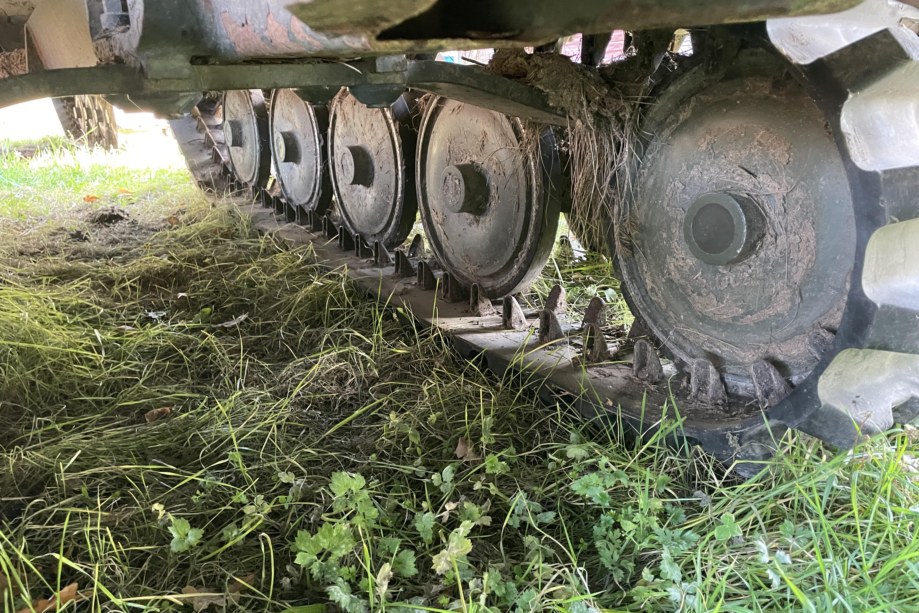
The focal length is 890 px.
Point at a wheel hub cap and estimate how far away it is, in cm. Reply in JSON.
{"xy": [722, 228], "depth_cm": 118.4}
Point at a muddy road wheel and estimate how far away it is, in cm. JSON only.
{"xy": [485, 195], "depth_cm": 165.2}
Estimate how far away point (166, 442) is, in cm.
133.0
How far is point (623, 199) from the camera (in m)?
1.366
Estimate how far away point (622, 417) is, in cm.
126.4
